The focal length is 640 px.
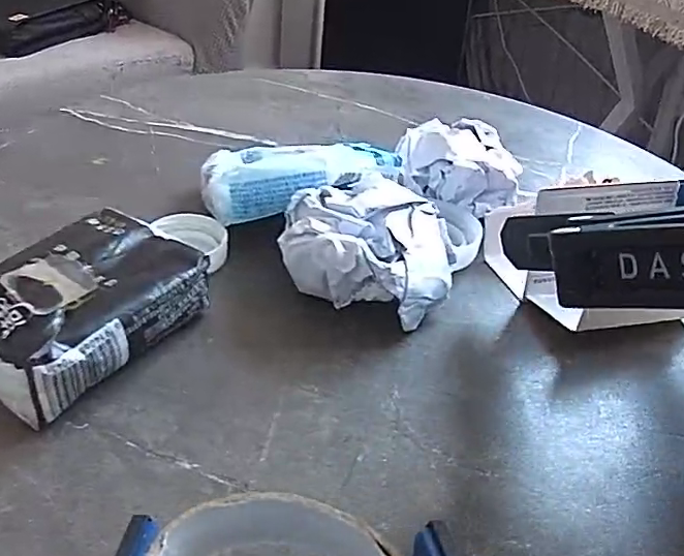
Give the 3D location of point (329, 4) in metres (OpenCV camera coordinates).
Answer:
(-0.020, -0.681, 1.475)

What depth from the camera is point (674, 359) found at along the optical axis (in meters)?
0.215

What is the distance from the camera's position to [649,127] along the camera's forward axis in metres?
1.187

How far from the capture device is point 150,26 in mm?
1156

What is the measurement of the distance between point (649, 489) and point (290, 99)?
0.992ft

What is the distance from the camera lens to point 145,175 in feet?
0.933

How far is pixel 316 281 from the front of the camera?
0.203 meters

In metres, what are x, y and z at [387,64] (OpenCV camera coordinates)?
(0.129, -0.576, 1.641)

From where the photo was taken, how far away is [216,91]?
1.262ft

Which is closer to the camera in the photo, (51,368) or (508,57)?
(51,368)

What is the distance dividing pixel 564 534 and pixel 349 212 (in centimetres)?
11.6

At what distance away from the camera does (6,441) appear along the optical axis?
153 mm

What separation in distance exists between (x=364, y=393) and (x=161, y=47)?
1.011m

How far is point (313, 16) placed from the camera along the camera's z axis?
150.9 cm

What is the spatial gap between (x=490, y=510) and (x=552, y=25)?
1587mm

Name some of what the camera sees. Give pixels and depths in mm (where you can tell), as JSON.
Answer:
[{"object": "white lid", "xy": [189, 234]}, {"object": "round grey marble table", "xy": [654, 474], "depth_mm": 168}, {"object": "blue-and-white tissue pack", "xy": [282, 180], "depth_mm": 227}]

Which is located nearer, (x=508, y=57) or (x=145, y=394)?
(x=145, y=394)

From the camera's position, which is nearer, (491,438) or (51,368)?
(51,368)
